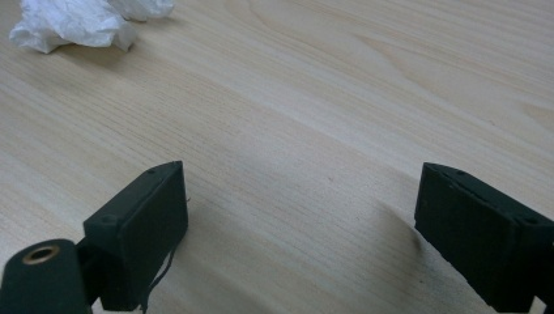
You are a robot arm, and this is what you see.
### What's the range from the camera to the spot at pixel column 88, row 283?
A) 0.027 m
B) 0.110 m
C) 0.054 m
C

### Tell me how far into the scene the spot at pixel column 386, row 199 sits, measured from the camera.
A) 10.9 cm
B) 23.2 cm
A

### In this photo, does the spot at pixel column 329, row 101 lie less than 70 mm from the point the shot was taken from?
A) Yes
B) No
B

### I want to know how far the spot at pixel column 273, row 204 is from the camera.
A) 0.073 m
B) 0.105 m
B

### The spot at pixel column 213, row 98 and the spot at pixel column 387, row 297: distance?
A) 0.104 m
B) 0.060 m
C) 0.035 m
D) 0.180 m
A

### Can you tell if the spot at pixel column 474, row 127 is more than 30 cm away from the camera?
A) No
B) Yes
A

